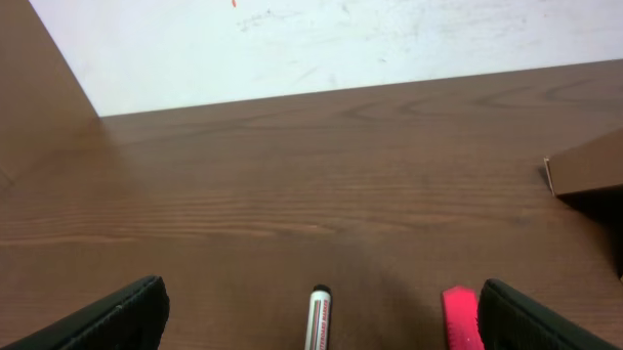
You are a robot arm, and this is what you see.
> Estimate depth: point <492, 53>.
0.526 m
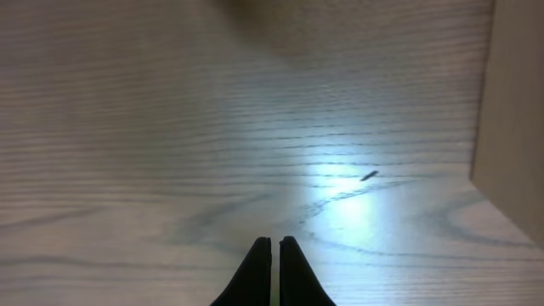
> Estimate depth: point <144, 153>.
0.206 m
